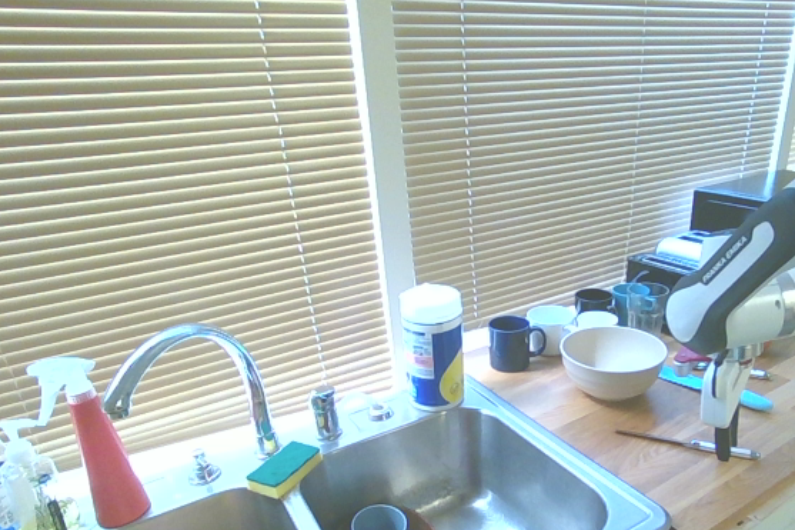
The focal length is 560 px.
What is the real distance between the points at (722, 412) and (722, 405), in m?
0.010
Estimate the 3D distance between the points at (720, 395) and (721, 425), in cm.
4.3
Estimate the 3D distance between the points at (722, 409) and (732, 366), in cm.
6.4
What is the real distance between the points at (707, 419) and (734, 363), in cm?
8.7
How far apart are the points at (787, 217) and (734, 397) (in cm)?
33.9
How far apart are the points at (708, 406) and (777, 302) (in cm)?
17.5
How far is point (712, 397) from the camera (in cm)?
75.7
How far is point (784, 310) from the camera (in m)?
0.658
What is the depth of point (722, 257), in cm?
60.6
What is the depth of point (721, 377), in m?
0.752
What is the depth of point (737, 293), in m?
0.596
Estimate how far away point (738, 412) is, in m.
0.867
